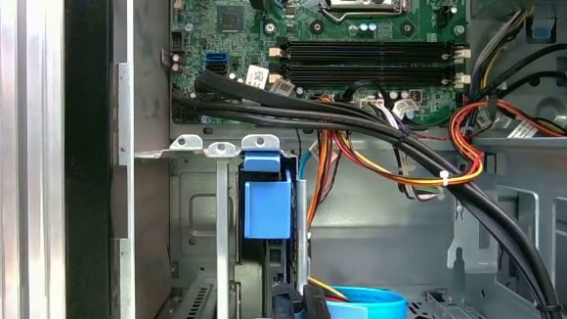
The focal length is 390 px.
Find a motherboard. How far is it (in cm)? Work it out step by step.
Location: (300, 0)
Edge pixels: (171, 14), (466, 14)
Size in pixels = 466 - 171 = 295 px
Physical size: about 24.6 cm
Depth = focal length * physical size / size in pixels = 390 * 24.6 / 295 = 32.5 cm
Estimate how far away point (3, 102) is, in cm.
33.1
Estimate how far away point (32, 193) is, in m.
0.333
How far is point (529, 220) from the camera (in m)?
0.313
